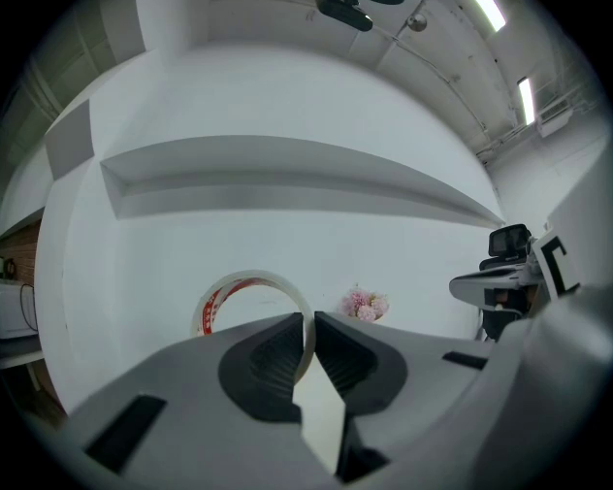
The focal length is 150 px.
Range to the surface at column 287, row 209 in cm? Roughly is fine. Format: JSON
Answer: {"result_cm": 45}
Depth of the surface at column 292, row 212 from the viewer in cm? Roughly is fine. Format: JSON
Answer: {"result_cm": 46}
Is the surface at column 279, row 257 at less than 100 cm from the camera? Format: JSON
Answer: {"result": true}
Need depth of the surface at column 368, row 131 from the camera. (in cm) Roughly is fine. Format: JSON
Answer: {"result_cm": 42}
